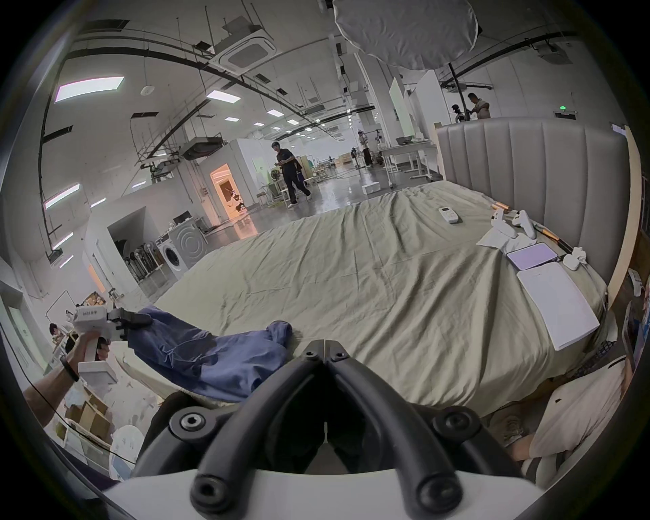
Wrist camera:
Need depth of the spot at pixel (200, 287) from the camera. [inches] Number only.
33.1
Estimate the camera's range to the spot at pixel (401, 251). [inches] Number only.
21.2
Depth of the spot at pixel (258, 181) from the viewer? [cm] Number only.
658.9
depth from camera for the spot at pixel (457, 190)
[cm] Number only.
79.4
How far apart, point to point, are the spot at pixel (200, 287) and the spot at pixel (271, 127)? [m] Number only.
7.949
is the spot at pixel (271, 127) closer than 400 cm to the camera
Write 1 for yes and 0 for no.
0
